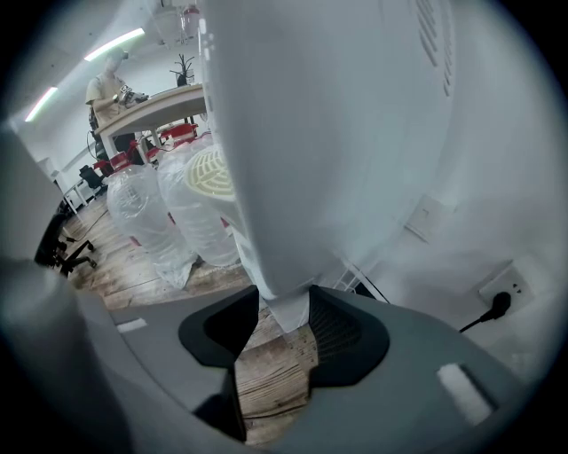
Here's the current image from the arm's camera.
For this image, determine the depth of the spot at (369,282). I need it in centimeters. 36.6
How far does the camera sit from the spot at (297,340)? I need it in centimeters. 34.0
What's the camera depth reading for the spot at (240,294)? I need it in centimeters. 7.5
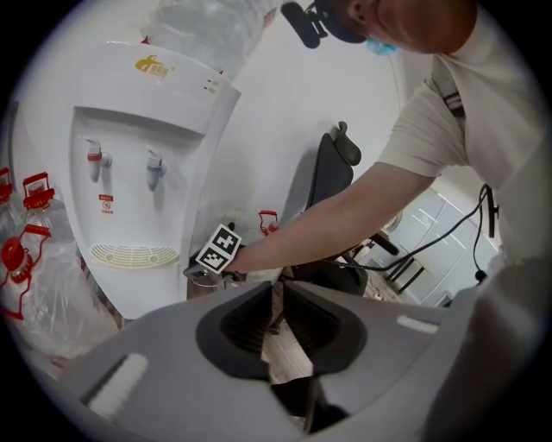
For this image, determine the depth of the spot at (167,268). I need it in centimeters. 27.8
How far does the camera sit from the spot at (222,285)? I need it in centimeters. 65.7
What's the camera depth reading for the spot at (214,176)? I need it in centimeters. 50.8
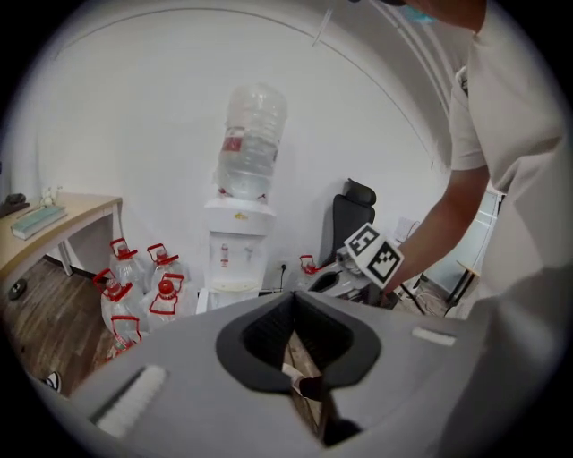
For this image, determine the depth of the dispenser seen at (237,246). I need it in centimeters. 58.4
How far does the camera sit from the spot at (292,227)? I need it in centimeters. 97.8
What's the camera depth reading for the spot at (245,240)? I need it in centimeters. 58.3
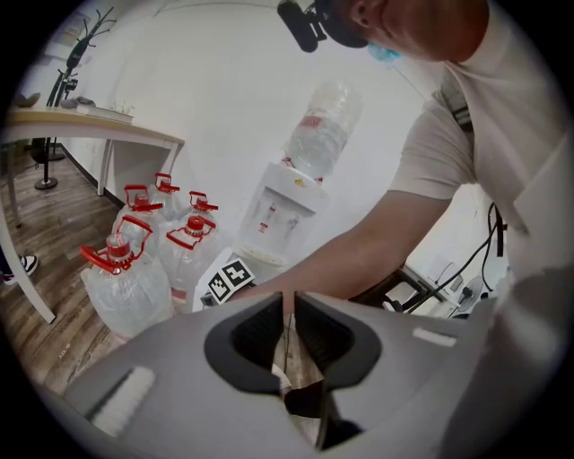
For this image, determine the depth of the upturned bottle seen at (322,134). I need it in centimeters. 50.1
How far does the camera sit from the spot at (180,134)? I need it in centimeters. 63.1
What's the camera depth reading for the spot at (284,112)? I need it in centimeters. 66.6
